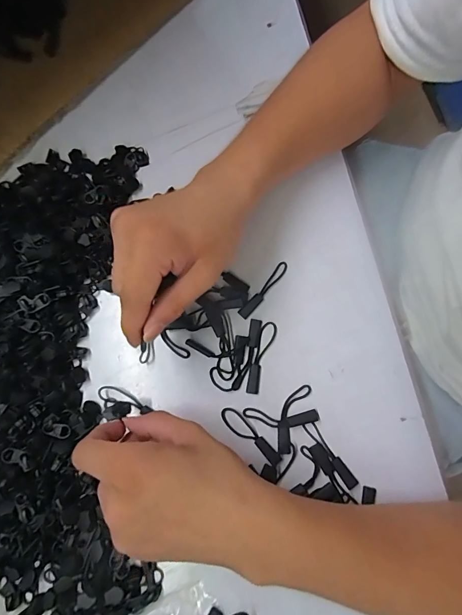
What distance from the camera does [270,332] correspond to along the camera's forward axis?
304 millimetres

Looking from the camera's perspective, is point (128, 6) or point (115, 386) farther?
point (128, 6)

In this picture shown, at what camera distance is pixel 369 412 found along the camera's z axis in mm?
290

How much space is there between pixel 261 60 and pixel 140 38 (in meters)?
0.16

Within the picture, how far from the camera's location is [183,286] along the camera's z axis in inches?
9.10

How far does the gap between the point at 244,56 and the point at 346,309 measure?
1.166 ft

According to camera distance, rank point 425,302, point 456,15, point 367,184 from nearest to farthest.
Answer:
point 456,15
point 425,302
point 367,184

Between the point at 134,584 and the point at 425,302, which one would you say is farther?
the point at 425,302

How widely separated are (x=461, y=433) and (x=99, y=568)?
1.145 ft

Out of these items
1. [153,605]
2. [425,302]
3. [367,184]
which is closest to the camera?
[153,605]

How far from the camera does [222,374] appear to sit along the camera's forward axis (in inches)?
11.75

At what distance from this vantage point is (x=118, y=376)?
304mm

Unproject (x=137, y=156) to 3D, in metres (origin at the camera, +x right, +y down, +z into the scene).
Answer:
(-0.086, -0.141, 0.339)

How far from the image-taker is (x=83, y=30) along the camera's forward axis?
369 mm

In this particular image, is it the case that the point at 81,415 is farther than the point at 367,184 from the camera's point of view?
No

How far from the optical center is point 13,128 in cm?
34.3

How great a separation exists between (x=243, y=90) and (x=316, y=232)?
27.2 centimetres

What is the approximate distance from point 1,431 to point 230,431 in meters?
0.17

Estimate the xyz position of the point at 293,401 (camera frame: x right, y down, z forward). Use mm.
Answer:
(52, 76, 292)

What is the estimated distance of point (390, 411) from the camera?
29.0cm

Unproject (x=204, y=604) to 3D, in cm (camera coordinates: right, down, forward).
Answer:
(-1.9, 21.7, 26.5)

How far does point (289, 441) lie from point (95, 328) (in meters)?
0.19

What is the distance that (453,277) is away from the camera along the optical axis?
0.34m
